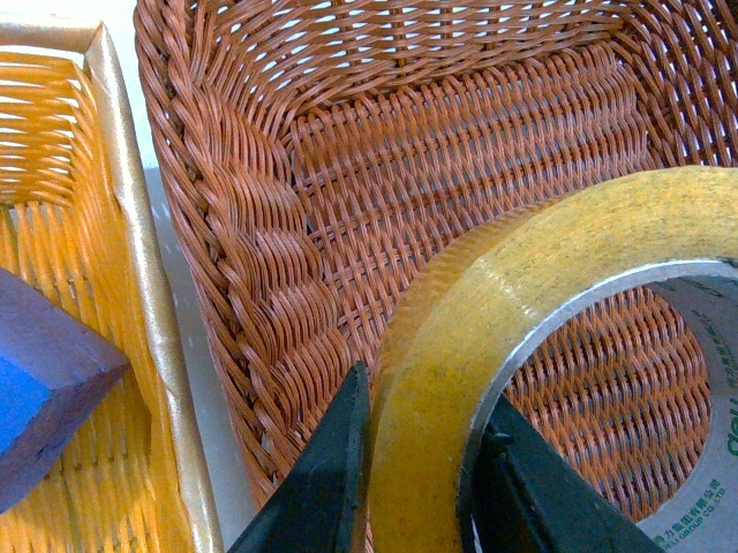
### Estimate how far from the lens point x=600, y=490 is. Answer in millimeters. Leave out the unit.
205

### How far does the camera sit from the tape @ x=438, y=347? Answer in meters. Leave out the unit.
0.073

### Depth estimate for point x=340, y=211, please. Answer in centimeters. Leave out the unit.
19.5

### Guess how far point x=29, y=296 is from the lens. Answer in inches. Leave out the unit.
6.6

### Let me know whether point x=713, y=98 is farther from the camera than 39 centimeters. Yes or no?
No

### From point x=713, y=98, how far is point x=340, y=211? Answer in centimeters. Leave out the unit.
17.7

